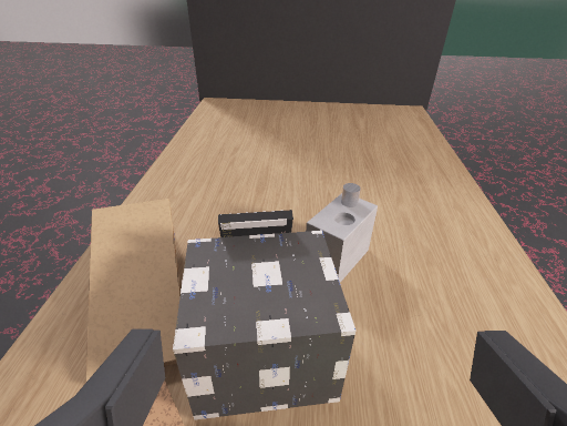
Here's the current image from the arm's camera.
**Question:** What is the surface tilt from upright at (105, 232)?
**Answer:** 72°

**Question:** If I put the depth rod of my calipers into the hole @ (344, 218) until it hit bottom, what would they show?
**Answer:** 0.6 centimeters

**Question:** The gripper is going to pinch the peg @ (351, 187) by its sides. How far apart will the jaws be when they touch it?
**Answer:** 1.8 centimeters

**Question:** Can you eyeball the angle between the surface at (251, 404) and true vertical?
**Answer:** 0°

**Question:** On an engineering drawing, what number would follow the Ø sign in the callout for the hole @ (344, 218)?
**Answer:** 2.1 centimeters

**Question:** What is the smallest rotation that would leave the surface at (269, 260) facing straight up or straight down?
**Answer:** 0°

